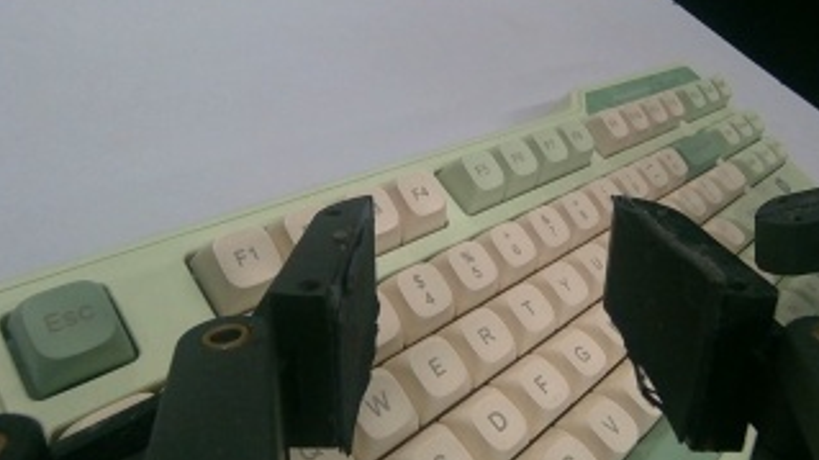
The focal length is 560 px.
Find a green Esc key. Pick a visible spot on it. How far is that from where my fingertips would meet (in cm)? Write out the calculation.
Where the fingertips would meet: pixel (486, 244), depth: about 11.2 cm
Green Esc key: pixel (68, 340), depth: about 10.6 cm
Forward = object depth - fingertip depth = 10.6 - 11.2 = -0.6 cm
Right of the fingertips: about -8.0 cm
Down from the fingertips: about 1.8 cm
Total distance = sqrt(forward^2 + right^2 + down^2) = sqrt((-0.6)^2 + (-8.0)^2 + 1.8^2) = 8.2 cm
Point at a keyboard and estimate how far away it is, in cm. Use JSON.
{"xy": [517, 445], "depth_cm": 13.5}
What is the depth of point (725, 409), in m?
0.08
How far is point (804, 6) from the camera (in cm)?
53.3
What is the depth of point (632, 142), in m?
0.25
